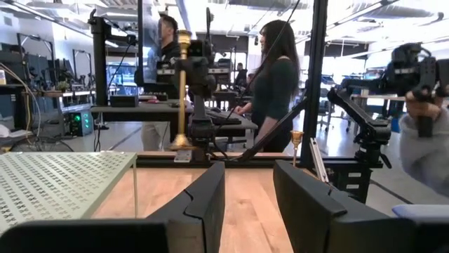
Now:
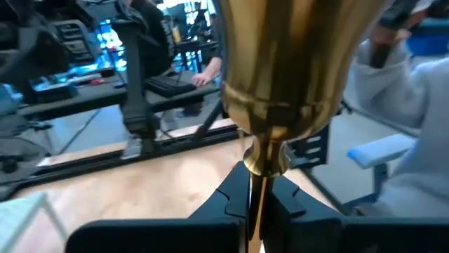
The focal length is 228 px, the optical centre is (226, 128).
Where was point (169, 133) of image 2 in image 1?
[212, 152]
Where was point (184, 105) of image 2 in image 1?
[226, 135]
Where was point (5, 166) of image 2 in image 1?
hidden
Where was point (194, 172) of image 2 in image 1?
[241, 184]
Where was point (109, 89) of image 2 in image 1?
[166, 107]
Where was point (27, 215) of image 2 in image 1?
[127, 161]
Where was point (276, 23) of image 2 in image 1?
moved
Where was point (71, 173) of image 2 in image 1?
hidden
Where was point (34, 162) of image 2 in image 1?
hidden
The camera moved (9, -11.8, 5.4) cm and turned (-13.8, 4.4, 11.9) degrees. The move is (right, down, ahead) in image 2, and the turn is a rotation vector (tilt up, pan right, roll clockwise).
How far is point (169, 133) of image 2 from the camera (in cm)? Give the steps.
In image 1: (212, 152)
Lens distortion: small
Without the rotation = (212, 152) rotated by (13.8, -4.4, -11.9) degrees = (194, 101)
Parallax in y = 101 - 133 = -32 px
Pixels from centre = 101 - 128 = -27 px
Depth = (focal length * move down - pixels from centre * move ahead) / parallax = (228 * (-11.8) - (-27) * 5.4) / (-32) = (-2690.4 - (-145.8)) / (-32) = -2544.6 / (-32) = 79.5 cm
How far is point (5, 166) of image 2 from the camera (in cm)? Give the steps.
In image 1: hidden, so can't triangulate
Estimated depth ≈ 192.5 cm
